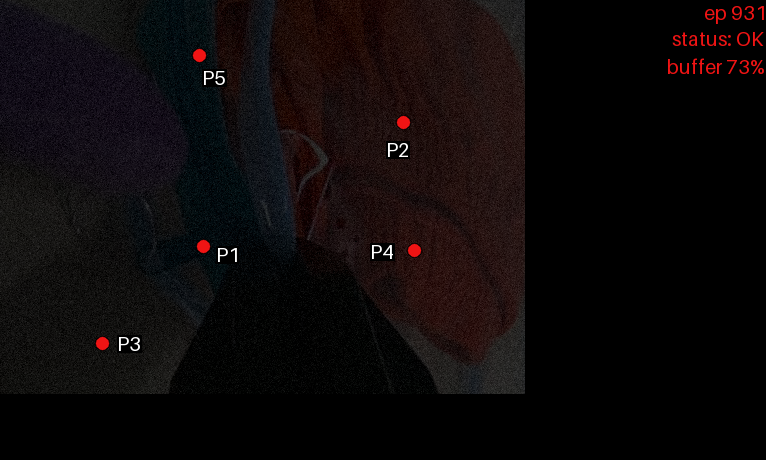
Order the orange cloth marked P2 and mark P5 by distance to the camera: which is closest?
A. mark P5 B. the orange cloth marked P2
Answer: A
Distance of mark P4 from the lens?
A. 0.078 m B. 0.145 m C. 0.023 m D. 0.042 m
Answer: B
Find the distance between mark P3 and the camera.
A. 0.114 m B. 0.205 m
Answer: A
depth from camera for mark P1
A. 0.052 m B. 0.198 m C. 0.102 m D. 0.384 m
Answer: C
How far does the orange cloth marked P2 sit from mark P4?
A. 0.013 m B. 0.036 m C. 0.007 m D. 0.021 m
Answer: B
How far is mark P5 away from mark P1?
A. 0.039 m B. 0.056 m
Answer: A
